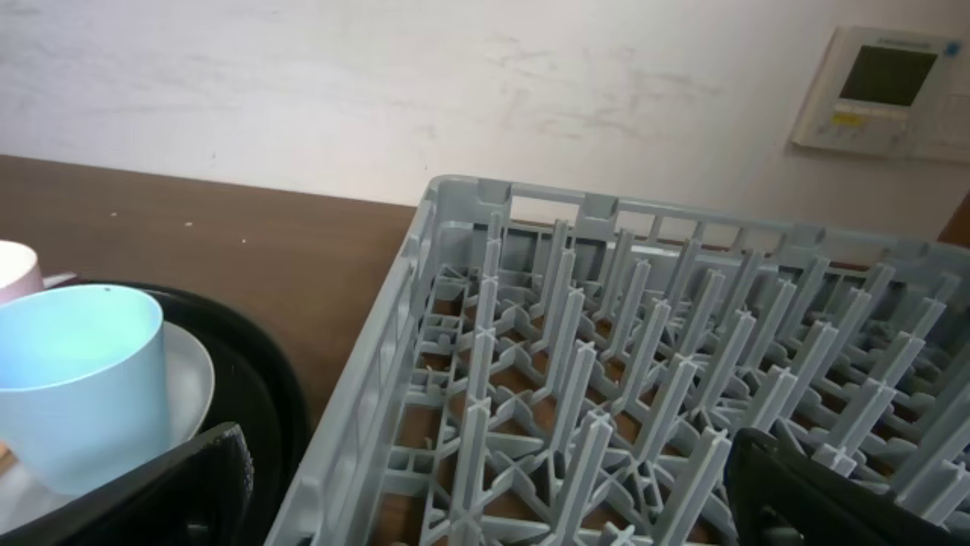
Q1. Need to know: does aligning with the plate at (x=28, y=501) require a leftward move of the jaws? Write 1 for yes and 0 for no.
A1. 1

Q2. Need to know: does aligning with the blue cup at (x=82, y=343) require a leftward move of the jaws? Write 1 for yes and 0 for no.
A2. 1

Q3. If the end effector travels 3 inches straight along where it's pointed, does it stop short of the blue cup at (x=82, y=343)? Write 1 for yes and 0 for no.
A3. 1

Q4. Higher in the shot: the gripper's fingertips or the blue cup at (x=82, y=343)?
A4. the blue cup at (x=82, y=343)

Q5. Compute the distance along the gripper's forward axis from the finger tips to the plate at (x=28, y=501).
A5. 98 millimetres

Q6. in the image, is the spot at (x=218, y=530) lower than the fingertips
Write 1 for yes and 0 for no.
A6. 1

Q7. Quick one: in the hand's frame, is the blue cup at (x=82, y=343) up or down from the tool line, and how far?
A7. 69 millimetres down

